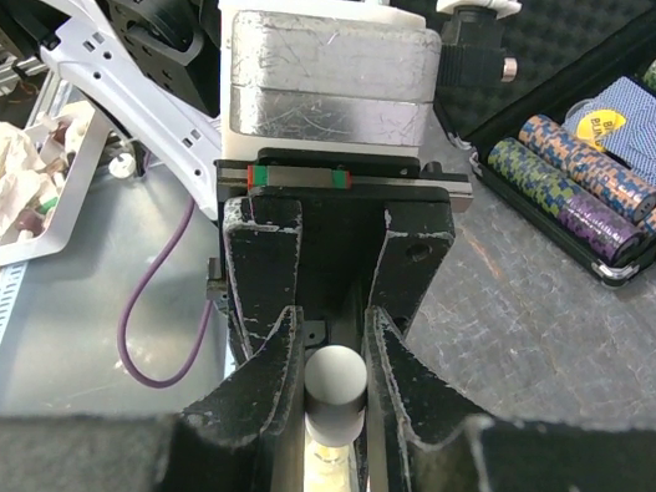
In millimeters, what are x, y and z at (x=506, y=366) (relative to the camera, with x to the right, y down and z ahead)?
(161, 109, 477)

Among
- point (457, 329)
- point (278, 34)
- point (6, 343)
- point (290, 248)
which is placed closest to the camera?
point (278, 34)

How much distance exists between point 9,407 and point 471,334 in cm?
54.9

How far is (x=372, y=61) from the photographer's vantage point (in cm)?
10.6

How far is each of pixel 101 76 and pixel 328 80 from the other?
390mm

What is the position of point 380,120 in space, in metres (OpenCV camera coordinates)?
(0.011, -0.026, 0.111)

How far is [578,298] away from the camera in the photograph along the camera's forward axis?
48.9cm

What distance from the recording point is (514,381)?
0.47m

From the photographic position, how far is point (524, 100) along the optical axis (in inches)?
23.34

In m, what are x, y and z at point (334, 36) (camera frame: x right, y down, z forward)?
(0.001, -0.040, 0.103)

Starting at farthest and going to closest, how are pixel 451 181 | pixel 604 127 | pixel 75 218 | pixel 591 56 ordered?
pixel 75 218
pixel 591 56
pixel 604 127
pixel 451 181

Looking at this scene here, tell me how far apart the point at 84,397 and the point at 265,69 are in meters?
0.62

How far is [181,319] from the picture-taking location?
2.091 feet

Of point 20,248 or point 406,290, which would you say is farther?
point 20,248

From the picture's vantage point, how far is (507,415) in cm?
45.3

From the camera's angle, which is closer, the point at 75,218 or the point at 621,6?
the point at 621,6

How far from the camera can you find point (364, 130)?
112 mm

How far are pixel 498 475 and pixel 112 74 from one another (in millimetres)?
470

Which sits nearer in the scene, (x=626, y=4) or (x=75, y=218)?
(x=626, y=4)

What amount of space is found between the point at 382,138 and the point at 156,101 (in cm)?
38.3

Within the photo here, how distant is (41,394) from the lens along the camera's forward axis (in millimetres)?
645

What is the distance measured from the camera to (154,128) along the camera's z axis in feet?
1.49

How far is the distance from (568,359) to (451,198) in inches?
14.10
